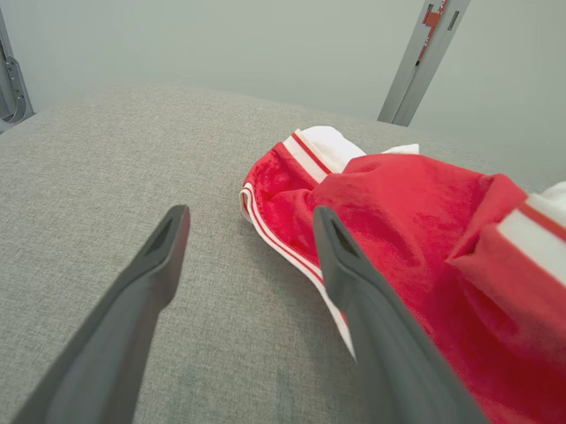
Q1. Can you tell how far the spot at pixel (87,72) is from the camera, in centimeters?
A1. Estimated at 71.3 cm.

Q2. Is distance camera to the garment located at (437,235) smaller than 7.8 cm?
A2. No

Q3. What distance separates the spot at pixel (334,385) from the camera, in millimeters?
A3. It's about 166 mm away.

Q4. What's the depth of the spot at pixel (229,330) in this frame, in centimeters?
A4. Around 17.2 cm.

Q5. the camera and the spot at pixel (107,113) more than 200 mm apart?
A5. Yes

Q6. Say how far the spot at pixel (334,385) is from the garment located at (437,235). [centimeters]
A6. It comes to 9.4 cm.

